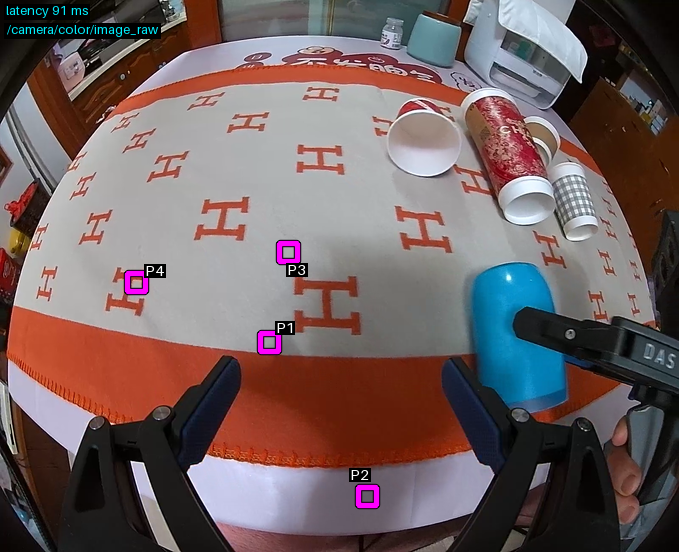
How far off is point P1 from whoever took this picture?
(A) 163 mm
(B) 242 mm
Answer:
A
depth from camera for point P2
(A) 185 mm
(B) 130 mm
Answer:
B
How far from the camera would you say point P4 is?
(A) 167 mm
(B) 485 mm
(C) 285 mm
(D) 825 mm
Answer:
A
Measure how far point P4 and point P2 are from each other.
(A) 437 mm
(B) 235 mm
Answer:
B
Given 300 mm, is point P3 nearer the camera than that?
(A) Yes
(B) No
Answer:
A
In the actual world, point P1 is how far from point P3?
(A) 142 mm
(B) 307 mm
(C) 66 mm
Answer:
C
